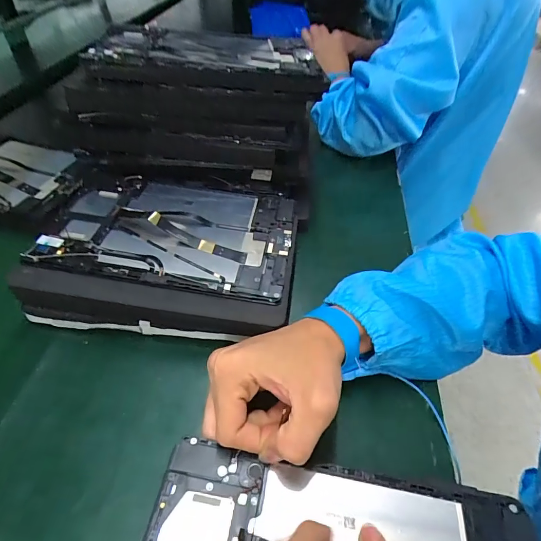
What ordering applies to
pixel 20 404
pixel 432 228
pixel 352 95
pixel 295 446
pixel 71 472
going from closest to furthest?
1. pixel 295 446
2. pixel 71 472
3. pixel 20 404
4. pixel 352 95
5. pixel 432 228

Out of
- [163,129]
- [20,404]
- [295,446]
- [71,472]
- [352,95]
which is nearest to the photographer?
[295,446]

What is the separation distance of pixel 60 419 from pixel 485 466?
3.646 ft

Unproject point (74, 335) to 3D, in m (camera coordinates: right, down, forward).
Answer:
(-0.184, 0.061, 0.340)

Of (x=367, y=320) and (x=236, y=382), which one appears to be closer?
(x=236, y=382)

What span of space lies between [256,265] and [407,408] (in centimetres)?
18.2

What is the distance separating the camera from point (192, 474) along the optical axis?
0.247 metres

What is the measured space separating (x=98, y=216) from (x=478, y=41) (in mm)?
562

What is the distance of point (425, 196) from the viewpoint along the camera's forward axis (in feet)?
2.511

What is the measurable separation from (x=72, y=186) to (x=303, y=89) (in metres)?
0.308

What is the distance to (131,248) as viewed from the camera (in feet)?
1.138

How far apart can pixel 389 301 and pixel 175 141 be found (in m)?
0.281

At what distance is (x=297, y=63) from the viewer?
0.399 meters

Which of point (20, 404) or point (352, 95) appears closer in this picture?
point (20, 404)

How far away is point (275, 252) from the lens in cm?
35.9

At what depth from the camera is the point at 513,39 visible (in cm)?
54.9

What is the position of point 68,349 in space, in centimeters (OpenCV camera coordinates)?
(-18.5, 7.2, 33.0)

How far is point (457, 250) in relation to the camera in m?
0.364

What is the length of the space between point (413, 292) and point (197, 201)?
249mm

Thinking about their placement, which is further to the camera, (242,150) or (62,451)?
(242,150)

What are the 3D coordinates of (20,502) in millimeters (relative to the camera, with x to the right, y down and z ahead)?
(-174, 161, 251)

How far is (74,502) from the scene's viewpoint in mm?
253

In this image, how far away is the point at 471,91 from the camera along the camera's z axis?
0.578m
